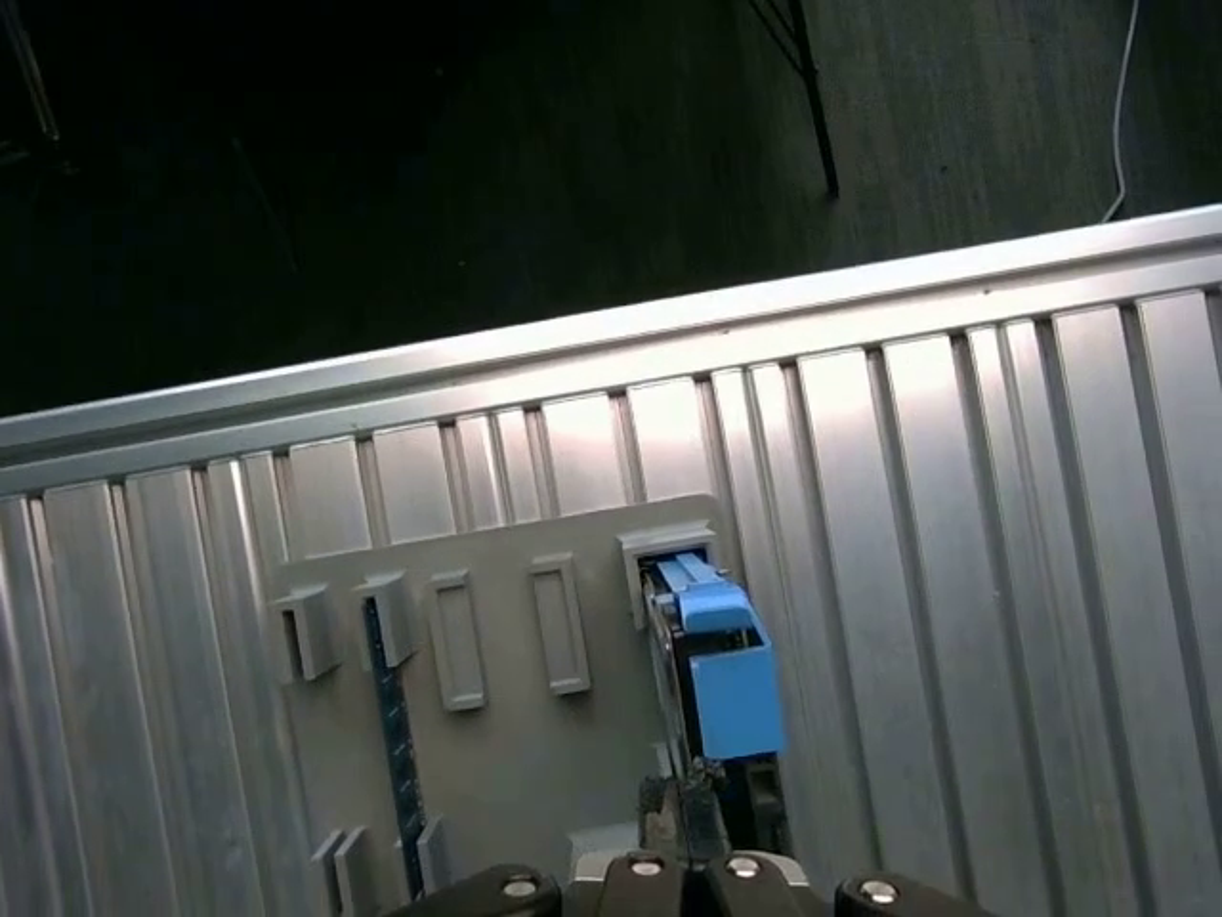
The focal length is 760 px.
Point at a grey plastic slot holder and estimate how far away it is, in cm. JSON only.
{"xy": [554, 581], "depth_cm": 33.1}
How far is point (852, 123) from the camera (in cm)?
115.3
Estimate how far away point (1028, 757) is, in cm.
34.6
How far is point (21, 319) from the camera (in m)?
1.182
